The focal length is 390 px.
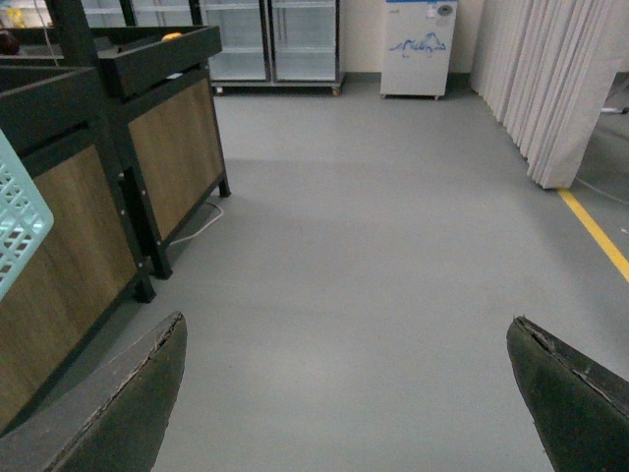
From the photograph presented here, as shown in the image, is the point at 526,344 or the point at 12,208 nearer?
the point at 526,344

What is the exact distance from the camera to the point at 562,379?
0.080 meters

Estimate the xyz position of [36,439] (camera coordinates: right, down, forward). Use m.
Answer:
(-0.044, 0.031, 0.061)

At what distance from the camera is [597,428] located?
72 mm

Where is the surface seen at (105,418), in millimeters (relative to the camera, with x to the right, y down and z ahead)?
(-36, 31, 67)

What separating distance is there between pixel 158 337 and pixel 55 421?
2.5 centimetres

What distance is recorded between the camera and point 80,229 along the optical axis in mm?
973

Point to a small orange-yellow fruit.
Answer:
(172, 36)

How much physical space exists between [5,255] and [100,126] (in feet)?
2.400

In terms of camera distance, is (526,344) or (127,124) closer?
(526,344)

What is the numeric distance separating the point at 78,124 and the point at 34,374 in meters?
0.599

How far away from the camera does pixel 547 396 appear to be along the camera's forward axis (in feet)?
0.277

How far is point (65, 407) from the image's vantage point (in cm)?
6.8

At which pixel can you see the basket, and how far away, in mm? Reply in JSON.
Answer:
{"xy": [18, 221], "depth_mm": 413}

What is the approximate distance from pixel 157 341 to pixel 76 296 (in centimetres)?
105.4

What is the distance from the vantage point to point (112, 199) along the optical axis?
3.573ft

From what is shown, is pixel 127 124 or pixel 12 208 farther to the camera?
pixel 127 124

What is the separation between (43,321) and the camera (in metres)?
0.873

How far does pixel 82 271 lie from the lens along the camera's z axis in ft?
3.240
